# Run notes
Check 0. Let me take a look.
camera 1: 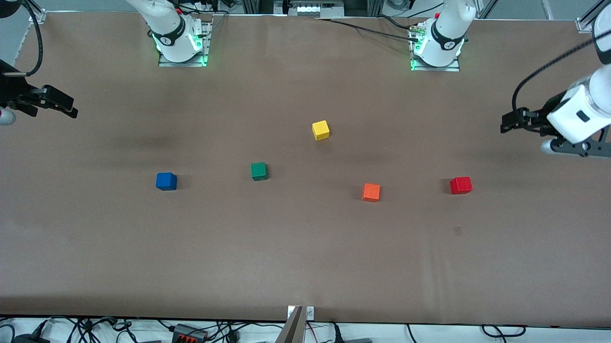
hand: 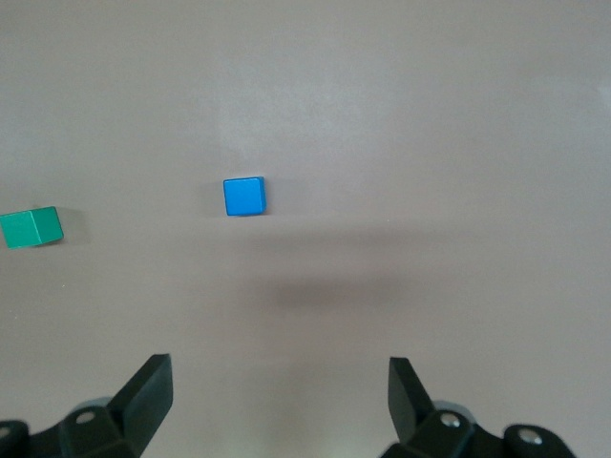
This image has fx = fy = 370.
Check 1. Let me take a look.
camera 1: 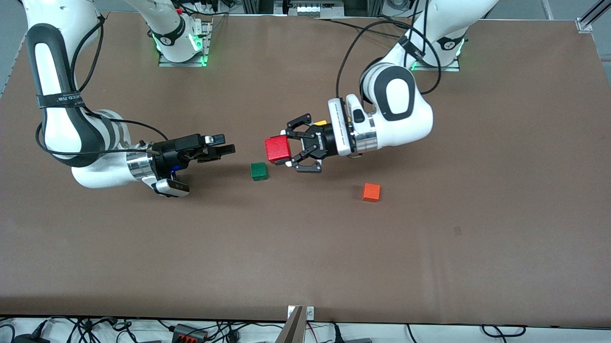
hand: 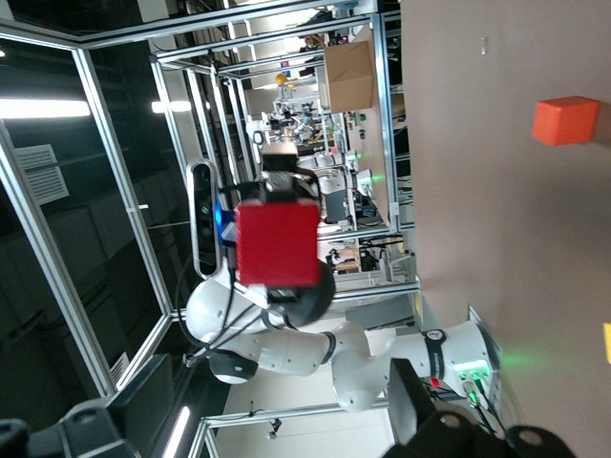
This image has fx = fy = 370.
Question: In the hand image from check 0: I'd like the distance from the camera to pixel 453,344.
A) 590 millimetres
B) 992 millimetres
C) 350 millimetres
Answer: A

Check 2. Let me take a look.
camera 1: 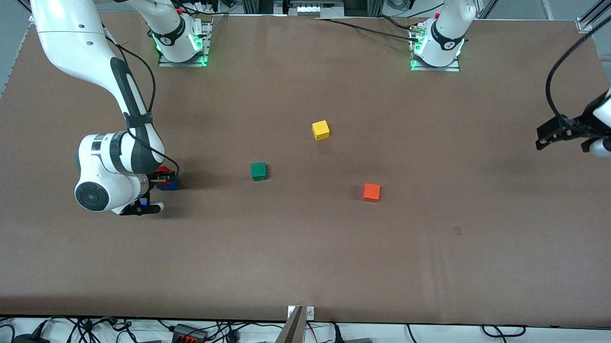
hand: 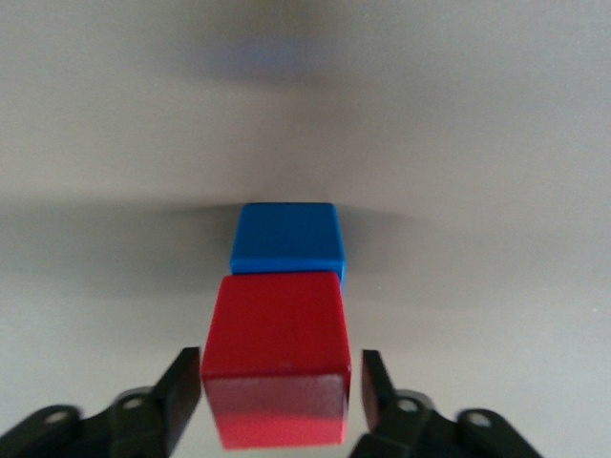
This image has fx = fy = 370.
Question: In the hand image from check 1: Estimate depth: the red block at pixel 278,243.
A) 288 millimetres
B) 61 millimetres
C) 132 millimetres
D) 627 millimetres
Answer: A

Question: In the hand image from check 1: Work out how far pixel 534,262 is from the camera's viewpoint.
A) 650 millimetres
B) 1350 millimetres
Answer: A

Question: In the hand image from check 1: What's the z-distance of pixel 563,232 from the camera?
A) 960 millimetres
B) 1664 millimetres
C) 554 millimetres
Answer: C

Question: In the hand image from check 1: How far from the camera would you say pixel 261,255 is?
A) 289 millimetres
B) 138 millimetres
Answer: A

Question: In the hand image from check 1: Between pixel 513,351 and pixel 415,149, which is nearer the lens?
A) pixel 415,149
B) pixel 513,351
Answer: B

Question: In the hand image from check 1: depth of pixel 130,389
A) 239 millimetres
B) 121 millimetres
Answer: B

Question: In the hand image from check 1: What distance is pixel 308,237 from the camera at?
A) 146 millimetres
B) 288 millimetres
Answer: B

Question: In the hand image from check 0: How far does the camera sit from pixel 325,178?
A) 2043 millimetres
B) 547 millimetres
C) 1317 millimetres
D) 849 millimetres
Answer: B

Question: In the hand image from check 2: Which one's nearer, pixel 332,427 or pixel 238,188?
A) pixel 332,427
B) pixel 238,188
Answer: A

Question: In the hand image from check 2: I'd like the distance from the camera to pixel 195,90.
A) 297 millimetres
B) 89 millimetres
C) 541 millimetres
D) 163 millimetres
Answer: D

